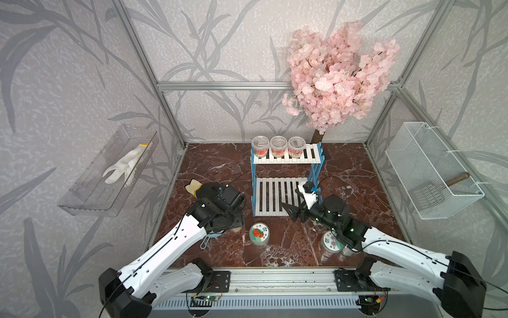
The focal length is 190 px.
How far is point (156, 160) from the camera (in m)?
1.002
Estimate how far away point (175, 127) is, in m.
1.136
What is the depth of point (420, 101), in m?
0.867
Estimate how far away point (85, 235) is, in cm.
61.0
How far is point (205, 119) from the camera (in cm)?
114.2
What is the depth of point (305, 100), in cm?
77.0
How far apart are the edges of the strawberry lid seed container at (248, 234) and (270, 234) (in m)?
0.087
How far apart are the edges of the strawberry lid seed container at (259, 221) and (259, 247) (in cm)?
9.8
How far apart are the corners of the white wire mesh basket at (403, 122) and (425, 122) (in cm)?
9.8
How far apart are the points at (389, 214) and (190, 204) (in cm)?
96.8
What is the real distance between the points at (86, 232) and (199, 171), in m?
0.537
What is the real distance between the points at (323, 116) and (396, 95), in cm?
43.5
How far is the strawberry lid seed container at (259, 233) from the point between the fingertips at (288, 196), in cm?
19.9
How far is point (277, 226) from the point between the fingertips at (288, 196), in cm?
22.5
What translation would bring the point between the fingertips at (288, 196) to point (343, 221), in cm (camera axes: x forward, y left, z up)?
-17.5, -14.1, -4.2
